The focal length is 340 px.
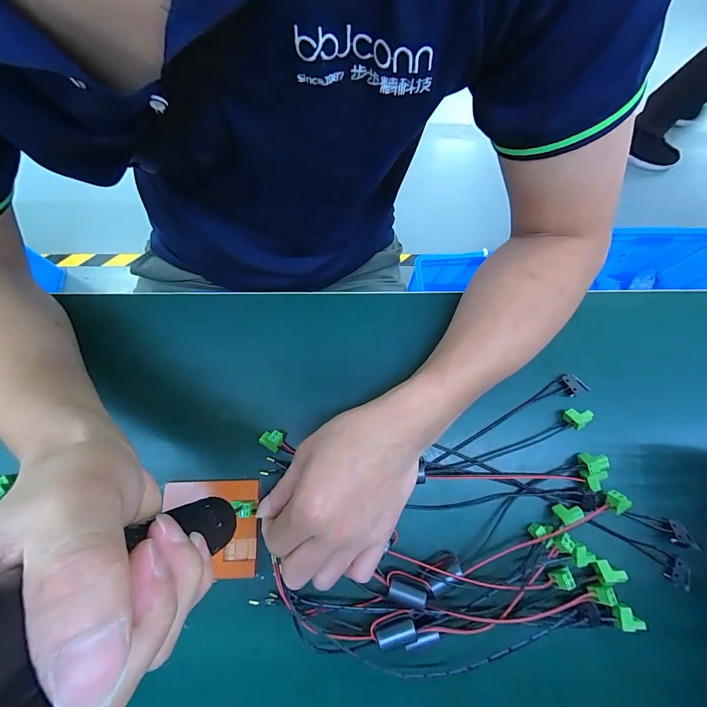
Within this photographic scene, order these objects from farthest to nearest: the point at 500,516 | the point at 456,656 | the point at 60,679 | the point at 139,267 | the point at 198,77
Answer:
1. the point at 139,267
2. the point at 500,516
3. the point at 456,656
4. the point at 198,77
5. the point at 60,679

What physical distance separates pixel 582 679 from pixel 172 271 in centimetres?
60.0

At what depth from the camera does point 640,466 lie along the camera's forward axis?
319 mm

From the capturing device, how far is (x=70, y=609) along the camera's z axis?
0.09 metres

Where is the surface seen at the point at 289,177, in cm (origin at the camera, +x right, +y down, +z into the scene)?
(-5.3, -14.4, 28.0)

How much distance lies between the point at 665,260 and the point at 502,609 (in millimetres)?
1252

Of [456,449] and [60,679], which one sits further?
[456,449]

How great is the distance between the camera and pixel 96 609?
0.314 ft

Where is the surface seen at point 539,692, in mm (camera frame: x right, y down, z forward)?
(144, 263, 265)

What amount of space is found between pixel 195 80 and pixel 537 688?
1.579ft

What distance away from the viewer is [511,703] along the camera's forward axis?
0.26 m

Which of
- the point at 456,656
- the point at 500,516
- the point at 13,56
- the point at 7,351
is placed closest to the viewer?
the point at 13,56

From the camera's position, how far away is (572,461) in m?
0.30

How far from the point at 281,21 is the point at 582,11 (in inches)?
5.75

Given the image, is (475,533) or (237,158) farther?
(475,533)

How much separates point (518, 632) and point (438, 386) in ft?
0.65

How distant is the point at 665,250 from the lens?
3.453ft

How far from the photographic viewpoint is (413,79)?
0.19 metres

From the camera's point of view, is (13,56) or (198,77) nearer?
(13,56)

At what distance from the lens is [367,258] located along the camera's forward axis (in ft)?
1.55

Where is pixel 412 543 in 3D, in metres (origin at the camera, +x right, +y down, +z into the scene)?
(0.049, 0.158, 0.284)

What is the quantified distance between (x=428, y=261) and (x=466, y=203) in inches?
7.55

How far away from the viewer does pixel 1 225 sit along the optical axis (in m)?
0.27
